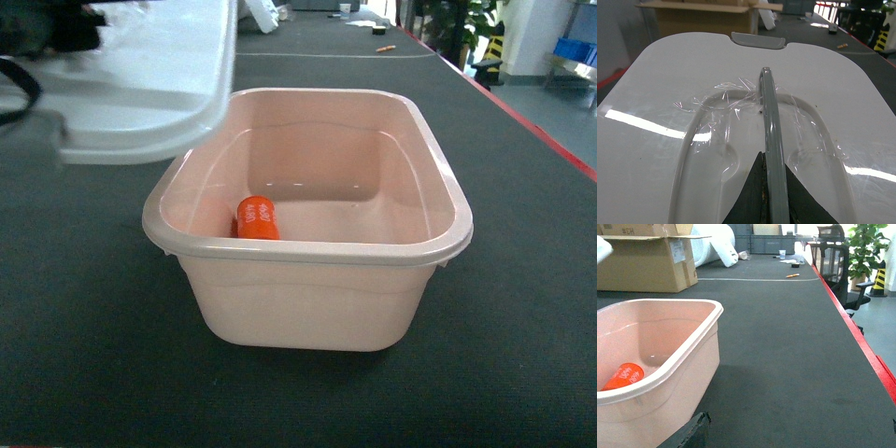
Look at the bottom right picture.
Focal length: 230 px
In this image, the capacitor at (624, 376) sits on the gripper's left.
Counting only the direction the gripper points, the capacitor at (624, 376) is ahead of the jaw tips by 11 in.
